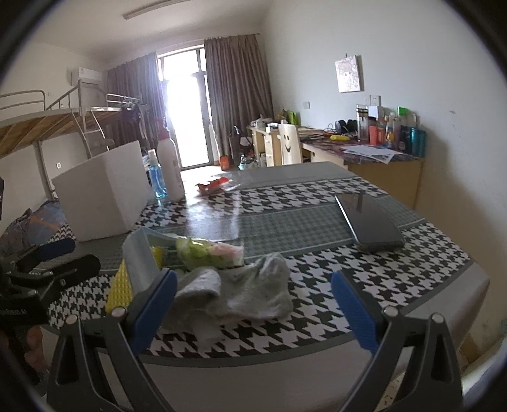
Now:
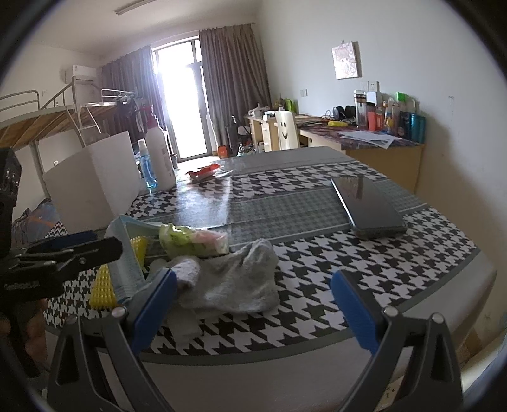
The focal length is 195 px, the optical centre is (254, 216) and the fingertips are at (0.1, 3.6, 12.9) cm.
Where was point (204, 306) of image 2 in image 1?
[229, 313]
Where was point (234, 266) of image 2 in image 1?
[252, 277]
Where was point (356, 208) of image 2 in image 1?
[358, 223]
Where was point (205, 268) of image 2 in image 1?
[224, 279]
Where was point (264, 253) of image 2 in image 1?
[278, 265]
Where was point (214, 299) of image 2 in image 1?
[236, 306]
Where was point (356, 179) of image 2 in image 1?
[358, 195]
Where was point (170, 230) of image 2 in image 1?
[189, 243]
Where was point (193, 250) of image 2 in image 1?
[210, 261]
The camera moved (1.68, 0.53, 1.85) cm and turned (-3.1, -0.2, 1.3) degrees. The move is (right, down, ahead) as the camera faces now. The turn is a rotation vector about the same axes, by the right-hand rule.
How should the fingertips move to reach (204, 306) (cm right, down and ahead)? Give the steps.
In image 1: (229, 313)
Lens distortion: too large to triangulate
Depth by eye ≈ 12.4 cm
Right of the camera ≈ -3.5 cm
Down from the camera ≈ 6.4 cm
Offset = (right, down, depth) − fingertips = (-3.5, 6.4, 12.4) − (0.1, 3.6, 12.9) = (-3.6, 2.8, -0.5) cm
Would the fingertips close on that exact spot? no
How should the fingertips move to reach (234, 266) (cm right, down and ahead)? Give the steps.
In image 1: (252, 277)
Lens distortion: small
Without the rotation = (252, 277) rotated by (3.1, 0.2, -1.3) degrees = (254, 266)
Disparity in x = 254 − 234 = 20 px
Pixels from centre = 254 − 254 = 0 px
Depth = (focal length × move right − pixels from centre × move ahead) / disparity = (195 × 1.68 − 0 × 1.85) / 20 = (327.6 − 0) / 20 = 327.6 / 20 = 16.4 cm
Right of the camera = (x − centre x) × depth / focal length = (234 − 254) × 16.4 / 195 = -1.7 cm
Down from the camera = (y − centre y) × depth / focal length = (266 − 216) × 16.4 / 195 = 4.2 cm
Offset = (right, down, depth) − fingertips = (-1.7, 4.2, 16.4) − (0.1, 3.6, 12.9) = (-1.8, 0.6, 3.5) cm
Would the fingertips close on that exact spot? no
